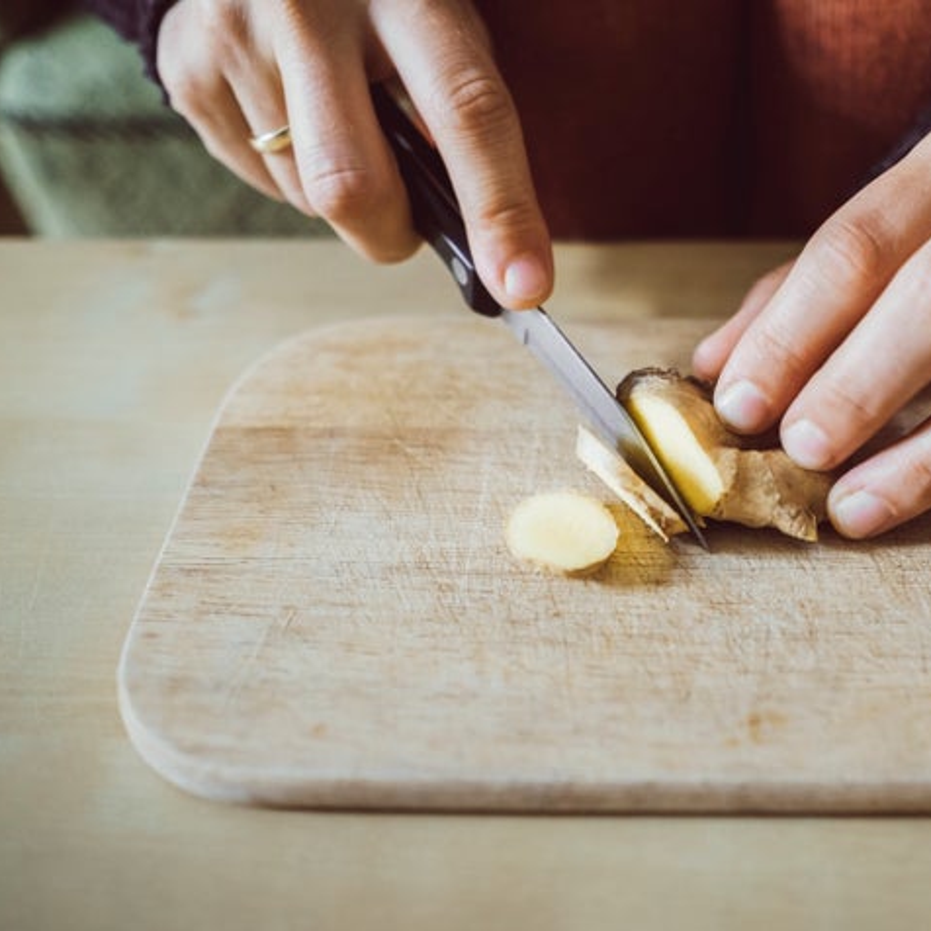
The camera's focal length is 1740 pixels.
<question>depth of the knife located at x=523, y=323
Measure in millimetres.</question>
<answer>451 mm</answer>
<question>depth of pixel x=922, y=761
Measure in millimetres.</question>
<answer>370 mm</answer>
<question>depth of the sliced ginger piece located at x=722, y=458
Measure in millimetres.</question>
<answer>421 mm</answer>
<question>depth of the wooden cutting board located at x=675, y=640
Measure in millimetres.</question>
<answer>398 mm</answer>
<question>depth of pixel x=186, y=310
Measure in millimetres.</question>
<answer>528 mm</answer>
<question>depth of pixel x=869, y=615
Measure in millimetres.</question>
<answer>403 mm</answer>
